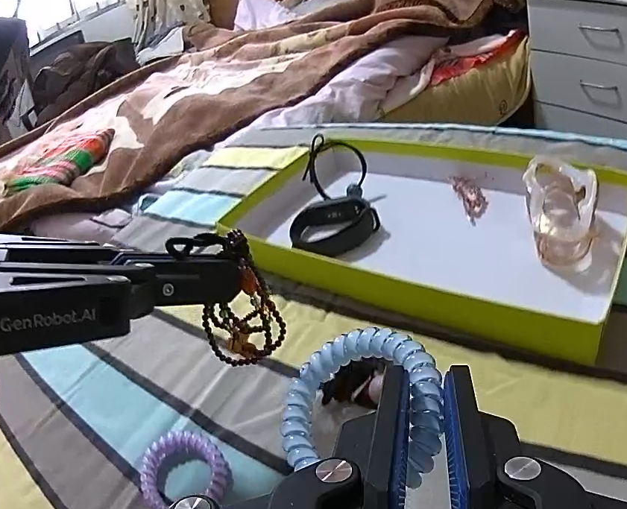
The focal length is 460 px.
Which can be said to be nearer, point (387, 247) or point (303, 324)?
point (303, 324)

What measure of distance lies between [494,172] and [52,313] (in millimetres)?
315

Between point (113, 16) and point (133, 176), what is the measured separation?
92.22 inches

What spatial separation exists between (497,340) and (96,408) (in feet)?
0.859

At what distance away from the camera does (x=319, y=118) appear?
78.9 cm

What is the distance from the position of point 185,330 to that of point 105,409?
0.268 ft

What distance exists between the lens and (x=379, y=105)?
0.892m

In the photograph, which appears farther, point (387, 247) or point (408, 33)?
point (408, 33)

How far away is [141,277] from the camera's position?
16.2cm

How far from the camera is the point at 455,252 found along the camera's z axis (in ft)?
0.963

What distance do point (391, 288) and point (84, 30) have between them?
9.694ft

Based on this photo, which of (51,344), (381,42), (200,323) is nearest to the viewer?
(51,344)

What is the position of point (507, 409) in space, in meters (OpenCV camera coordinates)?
(0.089, 0.075, 0.195)

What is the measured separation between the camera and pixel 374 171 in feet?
1.351

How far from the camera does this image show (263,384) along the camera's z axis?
25.8 centimetres

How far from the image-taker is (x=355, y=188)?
0.368 m

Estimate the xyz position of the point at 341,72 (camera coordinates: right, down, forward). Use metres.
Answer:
(0.044, -0.373, 0.895)

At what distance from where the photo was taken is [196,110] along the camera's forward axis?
90.9cm

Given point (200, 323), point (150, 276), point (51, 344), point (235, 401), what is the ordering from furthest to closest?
point (200, 323) → point (235, 401) → point (150, 276) → point (51, 344)

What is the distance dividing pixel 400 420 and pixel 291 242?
0.253 metres

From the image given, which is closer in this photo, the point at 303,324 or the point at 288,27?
the point at 303,324

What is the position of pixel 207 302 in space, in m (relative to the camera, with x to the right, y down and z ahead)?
(-0.046, 0.020, 0.193)

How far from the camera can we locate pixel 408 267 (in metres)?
0.296
